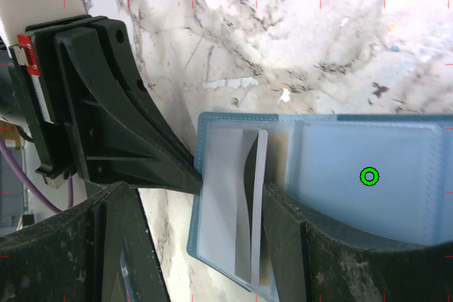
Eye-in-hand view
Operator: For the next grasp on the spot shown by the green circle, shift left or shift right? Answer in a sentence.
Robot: Relative to the end effector, the spot shown by the green circle falls on the right.
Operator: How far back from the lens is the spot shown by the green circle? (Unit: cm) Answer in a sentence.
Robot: The spot shown by the green circle is at a depth of 11.5cm.
